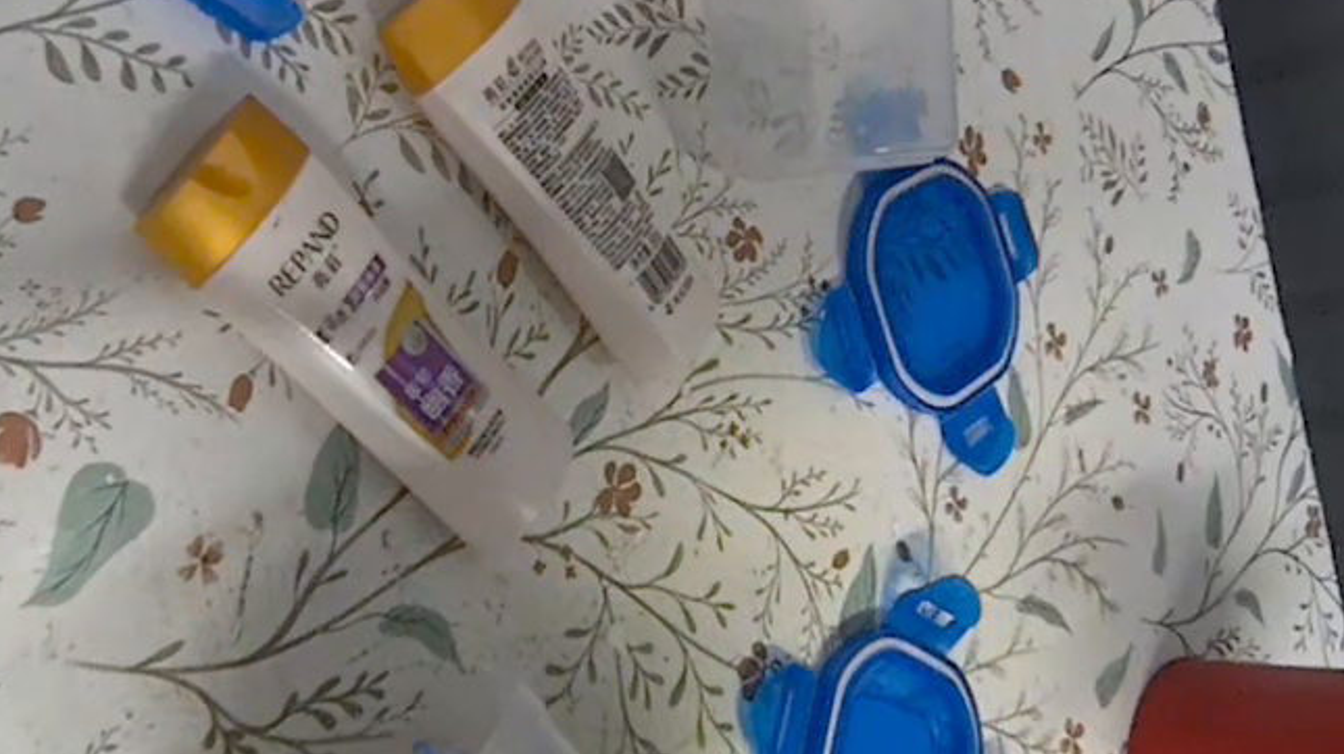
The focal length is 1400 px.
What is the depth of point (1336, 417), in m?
0.70
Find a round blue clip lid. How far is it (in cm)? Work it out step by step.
Position in the image: (926, 307)
Endpoints: (909, 404), (977, 181)
Apparent size = sqrt((977 - 909)**2 + (404 - 181)**2) = 233 px
Actual size ~ 8.5 cm
Depth = focal length * actual size / apparent size = 1400 * 8.5 / 233 = 51.1 cm
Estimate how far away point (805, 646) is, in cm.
43.9
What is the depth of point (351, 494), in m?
0.34
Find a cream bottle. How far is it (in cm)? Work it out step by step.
Position in the image: (259, 221)
Endpoints: (192, 158), (558, 505)
Apparent size = sqrt((558 - 192)**2 + (505 - 158)**2) = 504 px
Actual size ~ 11.9 cm
Depth = focal length * actual size / apparent size = 1400 * 11.9 / 504 = 33.1 cm
